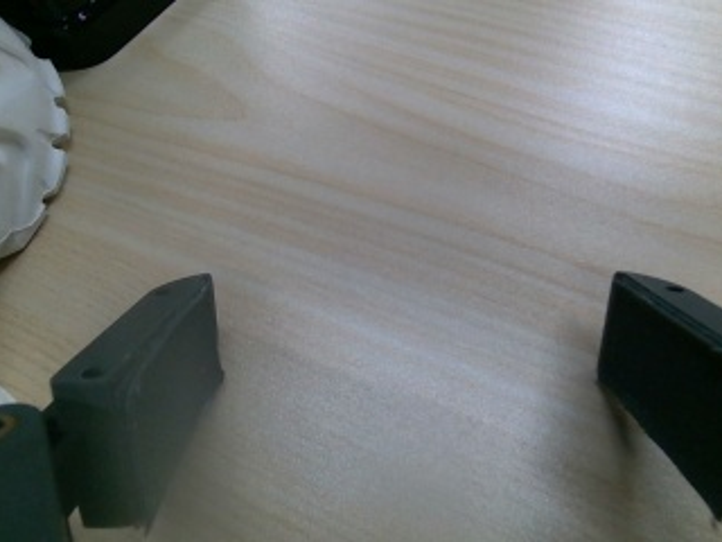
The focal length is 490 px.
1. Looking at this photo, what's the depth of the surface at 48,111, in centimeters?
12.9 centimeters
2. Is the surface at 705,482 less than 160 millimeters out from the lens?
yep
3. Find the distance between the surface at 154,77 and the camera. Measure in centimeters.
14.9 centimeters
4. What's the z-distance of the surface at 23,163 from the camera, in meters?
0.116 meters
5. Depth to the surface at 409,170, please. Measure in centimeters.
12.9 centimeters
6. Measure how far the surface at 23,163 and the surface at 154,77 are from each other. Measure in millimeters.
50 millimeters
